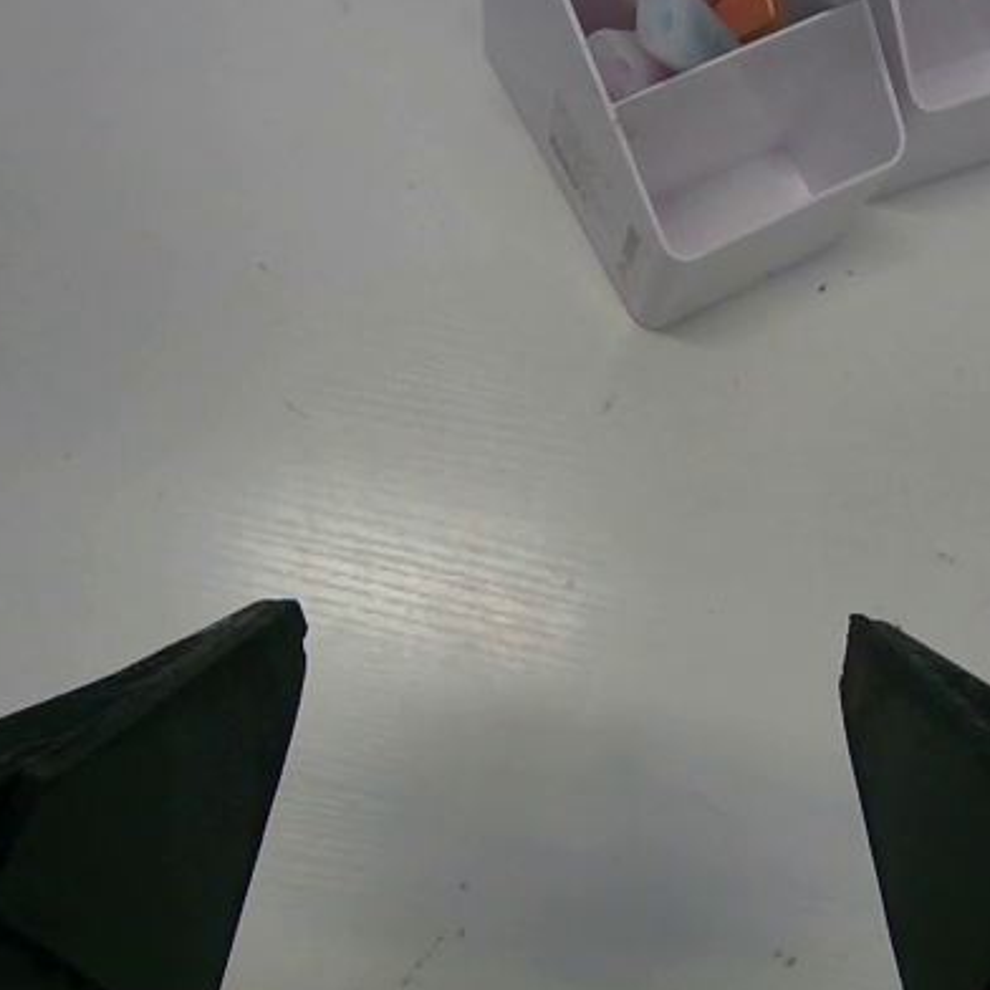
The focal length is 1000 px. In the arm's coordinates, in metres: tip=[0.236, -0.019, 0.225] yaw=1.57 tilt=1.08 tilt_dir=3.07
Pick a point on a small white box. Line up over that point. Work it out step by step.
Small white box: at (703, 183)
Going straight down, the gripper lands at: (519, 682)
Error right in the picture: about 0.067 m
Error up in the picture: about 0.193 m
Picture right, in the arm's axes = (cos(yaw), sin(yaw)) = (cos(1.57), sin(1.57)) = (0.001, 1.000)
Picture up, in the arm's axes = (-sin(yaw), cos(yaw)) = (-1.000, 0.001)
Move = error right * picture right + error up * picture up = 0.067 * (0.001, 1.000) + 0.193 * (-1.000, 0.001) = (-0.193, 0.067) m
Target = tip + move = (0.236, -0.019) + (-0.193, 0.067) = (0.043, 0.048) m
Length of the move = sqrt((-0.193)^2 + 0.067^2) = 0.204 m
Lined up before moving (within 0.02 m)? 0.204 >= 0.02, so no
